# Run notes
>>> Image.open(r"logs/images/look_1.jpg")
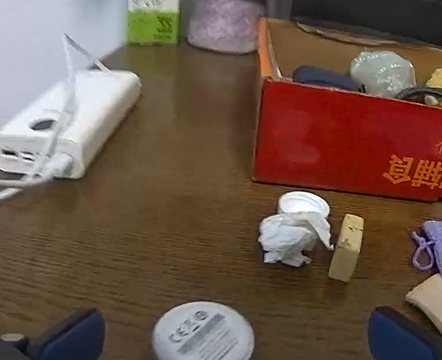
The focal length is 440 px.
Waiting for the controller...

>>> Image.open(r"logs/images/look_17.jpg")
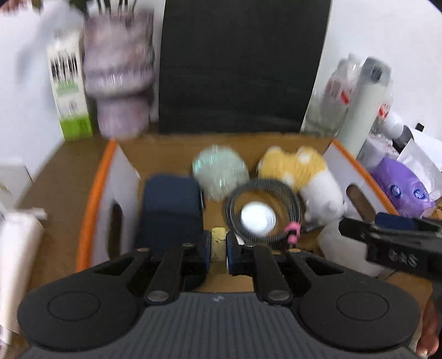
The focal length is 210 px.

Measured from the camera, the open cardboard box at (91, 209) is 6 inches away.
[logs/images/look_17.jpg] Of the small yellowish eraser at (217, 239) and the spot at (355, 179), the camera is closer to the small yellowish eraser at (217, 239).
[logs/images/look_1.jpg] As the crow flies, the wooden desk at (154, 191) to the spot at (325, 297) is 5 inches.
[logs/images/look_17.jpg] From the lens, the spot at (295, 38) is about 9 inches away.
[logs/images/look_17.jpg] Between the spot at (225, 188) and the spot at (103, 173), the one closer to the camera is the spot at (103, 173).
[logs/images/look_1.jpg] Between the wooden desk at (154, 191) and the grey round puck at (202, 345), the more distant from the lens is the wooden desk.
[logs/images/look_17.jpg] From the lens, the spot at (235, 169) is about 9 inches away.
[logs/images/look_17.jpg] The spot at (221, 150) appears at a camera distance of 10 inches.
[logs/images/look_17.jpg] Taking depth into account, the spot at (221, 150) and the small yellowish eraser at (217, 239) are 5 inches apart.
